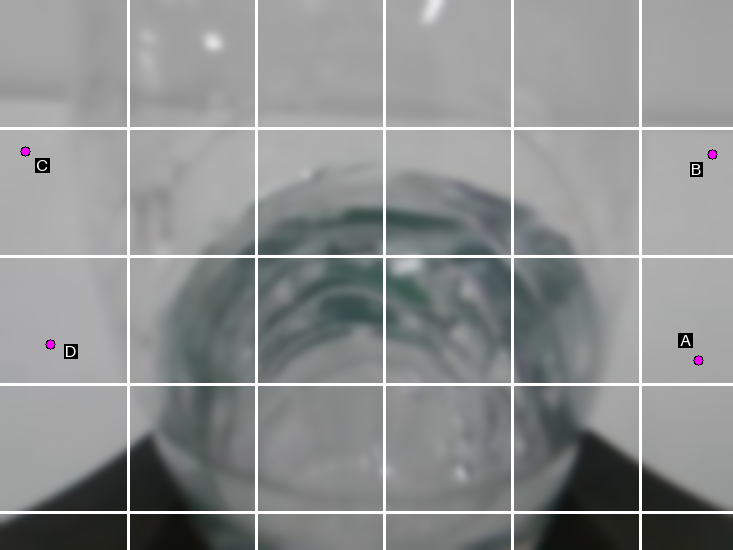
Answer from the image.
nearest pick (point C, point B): point B
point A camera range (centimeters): 21
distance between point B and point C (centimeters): 43
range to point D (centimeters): 23
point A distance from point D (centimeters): 25
